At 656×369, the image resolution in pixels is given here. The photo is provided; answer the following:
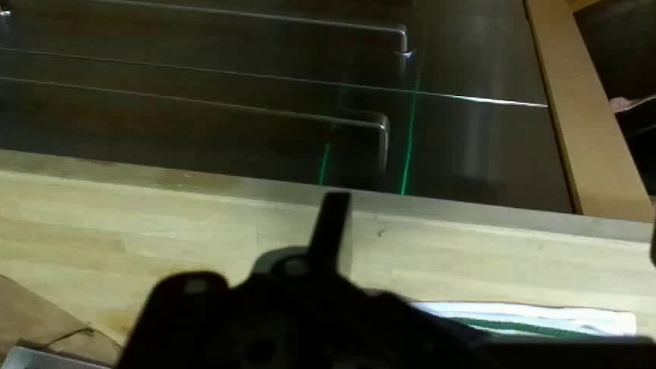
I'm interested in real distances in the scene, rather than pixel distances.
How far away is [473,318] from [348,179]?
146 mm

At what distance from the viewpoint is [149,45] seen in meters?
0.634

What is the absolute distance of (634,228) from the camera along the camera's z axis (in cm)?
35.8

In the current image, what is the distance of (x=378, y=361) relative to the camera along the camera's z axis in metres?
0.086

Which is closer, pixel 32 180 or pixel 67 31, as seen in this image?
pixel 32 180

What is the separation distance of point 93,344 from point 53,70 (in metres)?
0.267

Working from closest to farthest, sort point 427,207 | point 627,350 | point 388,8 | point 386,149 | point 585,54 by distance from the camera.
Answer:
point 627,350 < point 427,207 < point 386,149 < point 585,54 < point 388,8

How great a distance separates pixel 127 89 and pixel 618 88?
2.277 ft

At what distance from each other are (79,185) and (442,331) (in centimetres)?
37.4

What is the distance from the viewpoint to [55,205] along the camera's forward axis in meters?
0.428

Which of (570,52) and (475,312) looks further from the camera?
(570,52)

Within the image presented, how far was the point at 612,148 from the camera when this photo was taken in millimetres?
469

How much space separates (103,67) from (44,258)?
0.217 metres

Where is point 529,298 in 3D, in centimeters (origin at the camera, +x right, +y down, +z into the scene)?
(14.5, 8.3, 39.6)

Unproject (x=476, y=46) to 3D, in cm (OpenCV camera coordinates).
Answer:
(17.8, -16.5, 65.1)

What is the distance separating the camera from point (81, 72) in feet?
1.921

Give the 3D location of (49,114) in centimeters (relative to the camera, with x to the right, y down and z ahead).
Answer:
(-24.1, -6.2, 52.4)

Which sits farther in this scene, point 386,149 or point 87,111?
point 87,111

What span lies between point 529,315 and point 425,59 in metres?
0.328

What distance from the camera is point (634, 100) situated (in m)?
0.778

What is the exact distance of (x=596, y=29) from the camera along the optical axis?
978mm

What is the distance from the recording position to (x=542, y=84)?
0.576 metres

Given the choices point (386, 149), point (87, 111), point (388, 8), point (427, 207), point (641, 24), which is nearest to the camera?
point (427, 207)
